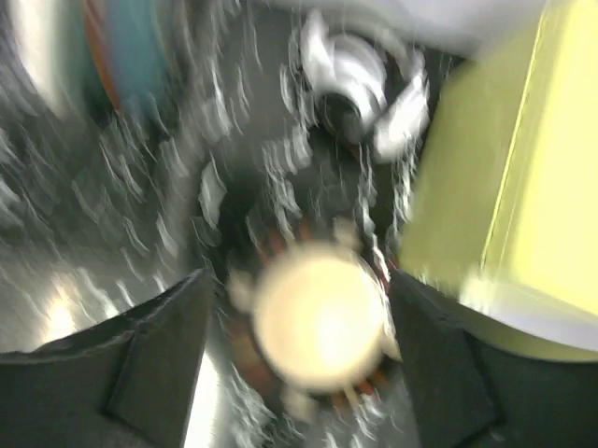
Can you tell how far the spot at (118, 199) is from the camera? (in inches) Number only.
16
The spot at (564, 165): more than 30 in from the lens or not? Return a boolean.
false
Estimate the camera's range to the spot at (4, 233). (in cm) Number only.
39
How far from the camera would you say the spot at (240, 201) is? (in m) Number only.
0.45
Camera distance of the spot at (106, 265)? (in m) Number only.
0.41
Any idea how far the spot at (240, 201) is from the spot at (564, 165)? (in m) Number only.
0.33
